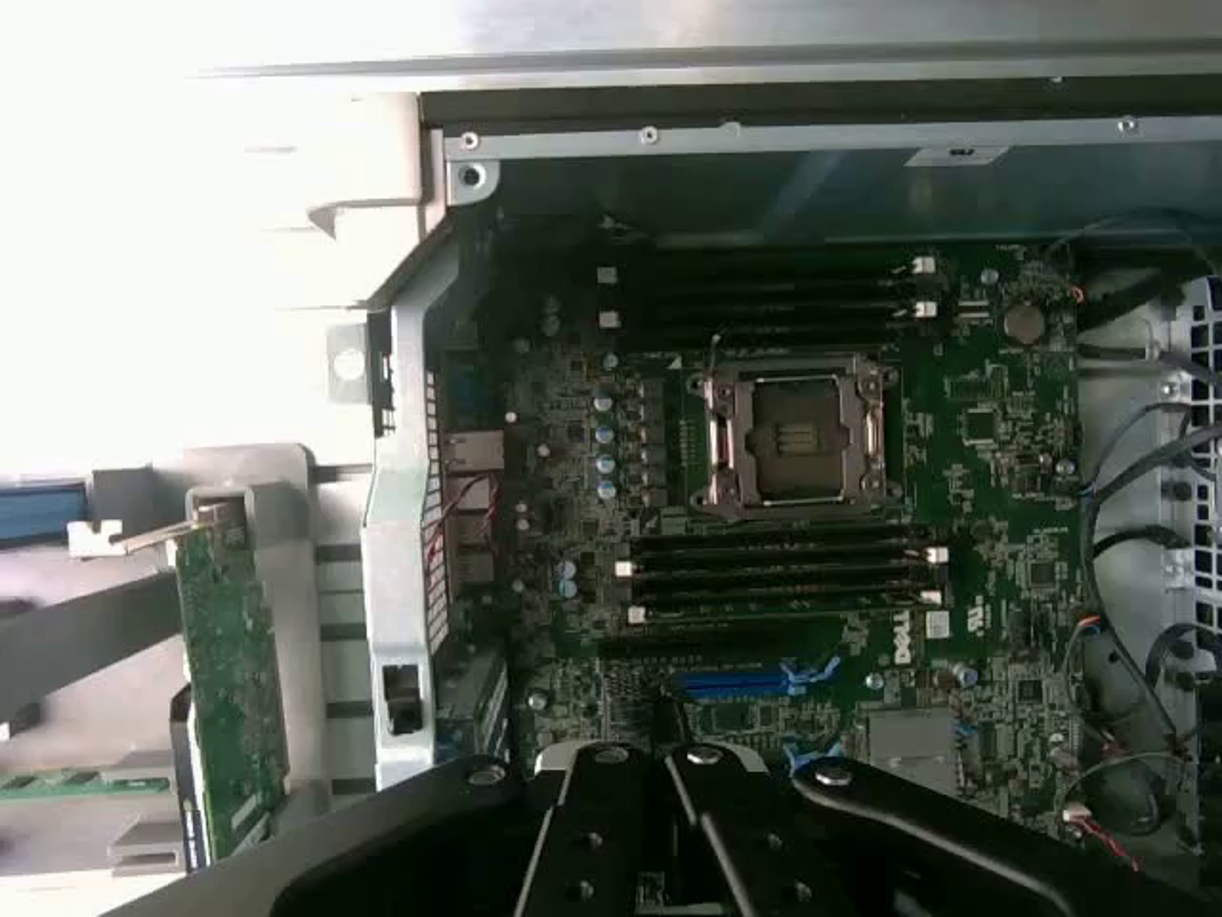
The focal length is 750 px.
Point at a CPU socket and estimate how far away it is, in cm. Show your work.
Position in the image: (795, 421)
Edges: (709, 437), (881, 437)
Span in pixels = 881 - 709 = 172 px
Actual span ~ 8.3 cm
Depth = focal length * actual span / span in pixels = 750 * 8.3 / 172 = 36.2 cm
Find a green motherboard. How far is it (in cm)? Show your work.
Position in the image: (842, 577)
Edges: (459, 544), (1077, 538)
Span in pixels = sqrt((1077 - 459)**2 + (544 - 538)**2) = 618 px
Actual span ~ 30.1 cm
Depth = focal length * actual span / span in pixels = 750 * 30.1 / 618 = 36.5 cm
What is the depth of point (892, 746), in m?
0.364
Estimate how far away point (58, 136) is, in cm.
36.7
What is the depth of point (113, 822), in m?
0.367
